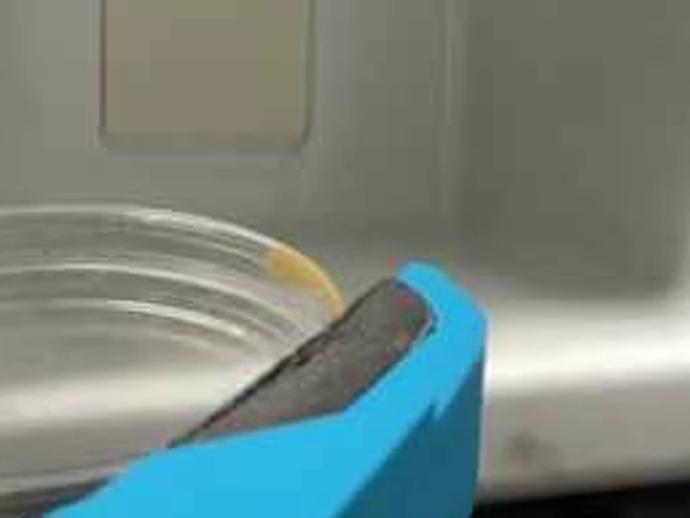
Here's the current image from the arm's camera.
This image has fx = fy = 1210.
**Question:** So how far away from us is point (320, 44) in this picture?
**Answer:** 593 mm.

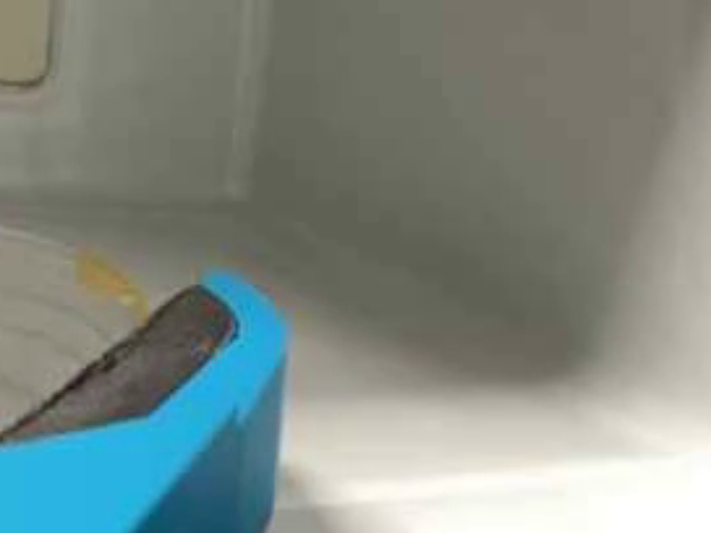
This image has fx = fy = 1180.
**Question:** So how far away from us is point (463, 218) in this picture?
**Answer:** 334 mm.

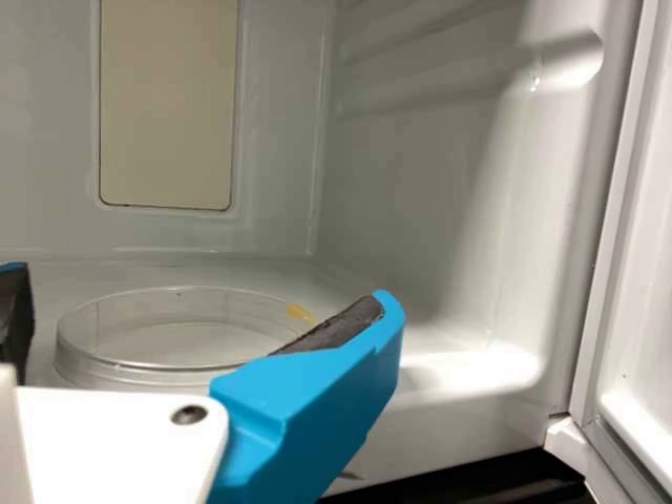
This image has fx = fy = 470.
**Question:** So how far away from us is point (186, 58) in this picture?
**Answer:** 377 mm.

